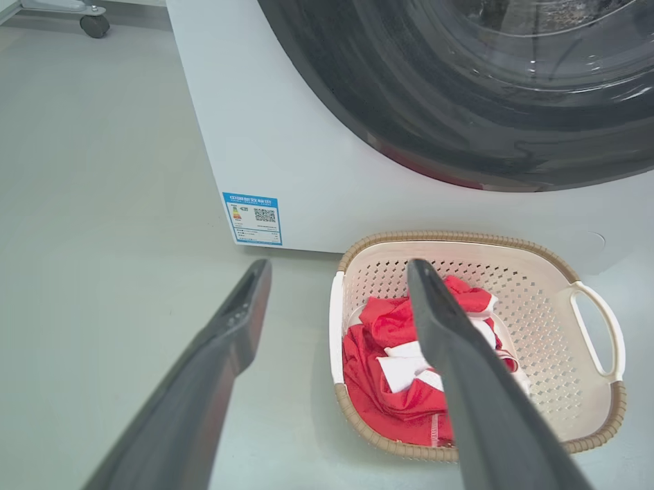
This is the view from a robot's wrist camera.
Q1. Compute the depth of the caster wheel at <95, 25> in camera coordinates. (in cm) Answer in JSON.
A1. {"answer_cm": 86.6}

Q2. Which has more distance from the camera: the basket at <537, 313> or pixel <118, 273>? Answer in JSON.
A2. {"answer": "pixel <118, 273>"}

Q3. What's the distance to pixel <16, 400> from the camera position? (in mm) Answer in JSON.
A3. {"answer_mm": 389}

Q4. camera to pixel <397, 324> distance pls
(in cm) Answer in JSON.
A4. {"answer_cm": 41.0}

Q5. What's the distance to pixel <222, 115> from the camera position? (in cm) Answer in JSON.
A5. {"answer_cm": 33.2}

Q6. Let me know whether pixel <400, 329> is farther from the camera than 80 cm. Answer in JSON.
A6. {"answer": false}

